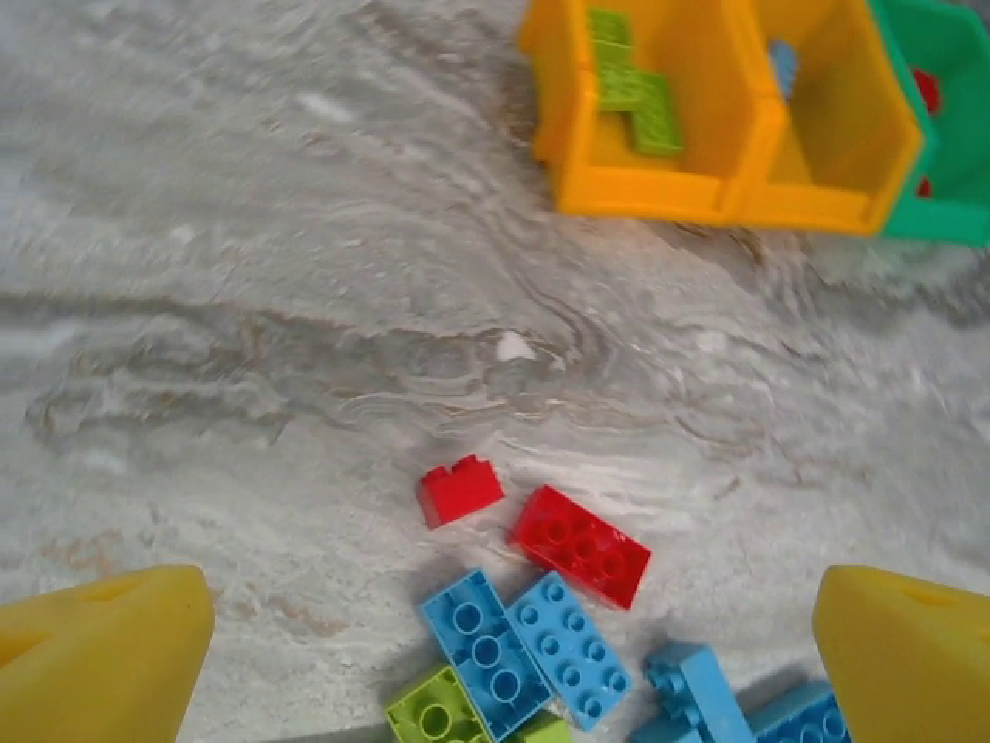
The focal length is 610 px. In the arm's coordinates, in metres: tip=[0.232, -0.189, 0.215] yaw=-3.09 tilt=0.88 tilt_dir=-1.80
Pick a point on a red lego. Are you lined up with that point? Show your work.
Red lego: at (559, 534)
Where the gripper would land if it went straight down: (366, 613)
Offset right in the image ≈ 0.086 m
Offset up in the image ≈ 0.037 m
Image right, in the arm's axes = (cos(yaw), sin(yaw)) = (cos(-3.09), sin(-3.09)) = (-0.999, -0.052)
Image up, in the arm's axes = (-sin(yaw), cos(yaw)) = (0.052, -0.999)
Move = offset right × image right + offset up × image up = 0.086 × (-0.999, -0.052) + 0.037 × (0.052, -0.999) = (-0.084, -0.041) m
Target = tip + move = (0.232, -0.189) + (-0.084, -0.041) = (0.148, -0.230) m
Length of the move = √((-0.084)² + (-0.041)²) = 0.093 m
Lined up (within 0.02 m)? 0.093 ≥ 0.02, so no
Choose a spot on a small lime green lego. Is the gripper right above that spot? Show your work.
Small lime green lego: at (655, 119)
Where the gripper would land if it went straight down: (366, 613)
Offset right in the image ≈ 0.162 m
Offset up in the image ≈ 0.313 m
Image right, in the arm's axes = (cos(yaw), sin(yaw)) = (cos(-3.09), sin(-3.09)) = (-0.999, -0.052)
Image up, in the arm's axes = (-sin(yaw), cos(yaw)) = (0.052, -0.999)
Move = offset right × image right + offset up × image up = 0.162 × (-0.999, -0.052) + 0.313 × (0.052, -0.999) = (-0.146, -0.321) m
Target = tip + move = (0.232, -0.189) + (-0.146, -0.321) = (0.086, -0.510) m
Length of the move = √((-0.146)² + (-0.321)²) = 0.353 m
Lined up (within 0.02 m)? 0.353 ≥ 0.02, so no
